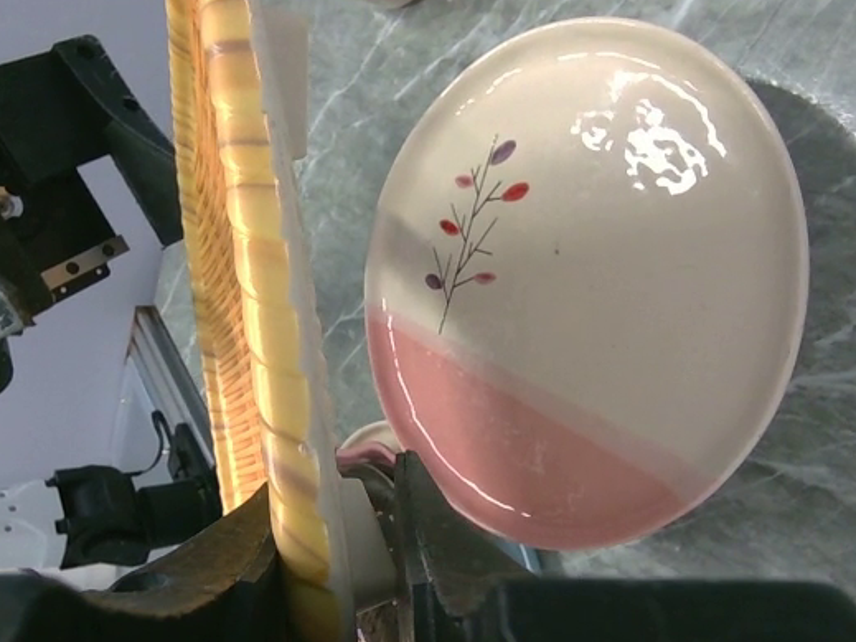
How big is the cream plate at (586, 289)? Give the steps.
True span ≈ 19.9 cm
Edges: (587, 20), (587, 547)
Span in pixels = 547 - 20 = 527 px
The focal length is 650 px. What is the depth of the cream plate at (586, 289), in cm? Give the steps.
Depth = focal length * true span / span in pixels = 650 * 19.9 / 527 = 24.5 cm
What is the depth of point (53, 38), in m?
0.589
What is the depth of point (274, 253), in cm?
9.1
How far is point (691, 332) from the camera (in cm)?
21.8
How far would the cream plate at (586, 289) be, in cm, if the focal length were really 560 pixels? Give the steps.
Depth = focal length * true span / span in pixels = 560 * 19.9 / 527 = 21.1 cm
